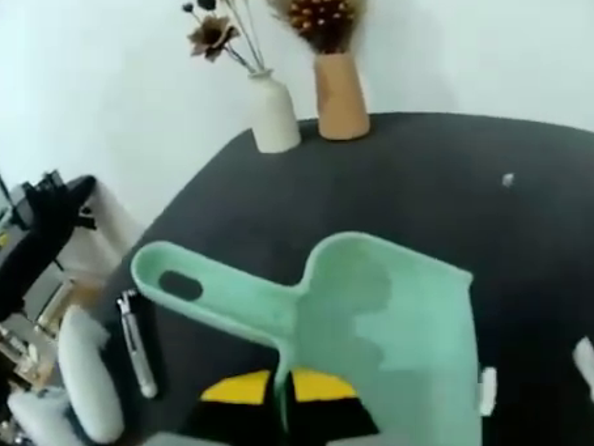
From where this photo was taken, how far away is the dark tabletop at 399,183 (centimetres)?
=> about 29.6 centimetres
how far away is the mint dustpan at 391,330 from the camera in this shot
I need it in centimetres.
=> about 13.7 centimetres
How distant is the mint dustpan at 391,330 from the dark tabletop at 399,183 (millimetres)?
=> about 200 millimetres
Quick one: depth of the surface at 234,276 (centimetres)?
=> about 11.8 centimetres
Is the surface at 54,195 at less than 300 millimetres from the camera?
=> no
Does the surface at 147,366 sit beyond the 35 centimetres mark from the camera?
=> no
